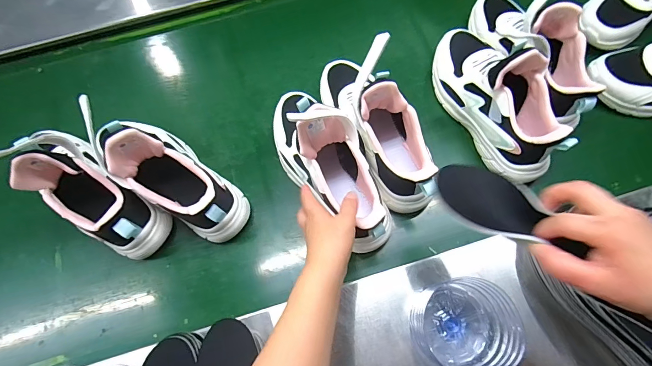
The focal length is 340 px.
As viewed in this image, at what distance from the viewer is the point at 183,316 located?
0.494 m

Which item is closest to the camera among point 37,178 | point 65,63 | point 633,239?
point 633,239

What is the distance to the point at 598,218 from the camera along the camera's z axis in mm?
250

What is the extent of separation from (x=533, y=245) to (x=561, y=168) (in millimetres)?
331

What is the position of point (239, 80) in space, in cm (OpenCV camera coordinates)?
(-15.4, -18.4, 63.0)

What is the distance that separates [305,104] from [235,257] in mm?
255

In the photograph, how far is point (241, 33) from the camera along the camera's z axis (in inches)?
26.42

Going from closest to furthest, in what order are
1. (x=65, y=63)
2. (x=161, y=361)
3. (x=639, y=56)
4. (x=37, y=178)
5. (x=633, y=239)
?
1. (x=633, y=239)
2. (x=161, y=361)
3. (x=37, y=178)
4. (x=639, y=56)
5. (x=65, y=63)

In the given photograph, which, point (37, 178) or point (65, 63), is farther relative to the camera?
point (65, 63)

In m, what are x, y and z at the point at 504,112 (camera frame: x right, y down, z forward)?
(0.245, -0.096, 0.464)

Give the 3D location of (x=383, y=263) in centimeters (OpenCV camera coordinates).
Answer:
(10.2, 14.2, 60.1)

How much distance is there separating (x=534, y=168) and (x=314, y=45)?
43.2cm

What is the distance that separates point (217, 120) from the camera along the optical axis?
0.600 meters

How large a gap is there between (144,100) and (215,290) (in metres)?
0.344

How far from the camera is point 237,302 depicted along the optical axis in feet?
1.632

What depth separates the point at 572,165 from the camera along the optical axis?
52.7 cm

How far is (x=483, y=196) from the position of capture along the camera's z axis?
1.089ft

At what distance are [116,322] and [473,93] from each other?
0.619 metres

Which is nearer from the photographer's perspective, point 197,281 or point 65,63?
point 197,281

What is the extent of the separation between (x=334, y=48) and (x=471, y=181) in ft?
1.349

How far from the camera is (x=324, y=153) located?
0.548 meters

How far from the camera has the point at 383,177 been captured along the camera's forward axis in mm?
489

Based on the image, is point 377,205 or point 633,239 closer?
point 633,239
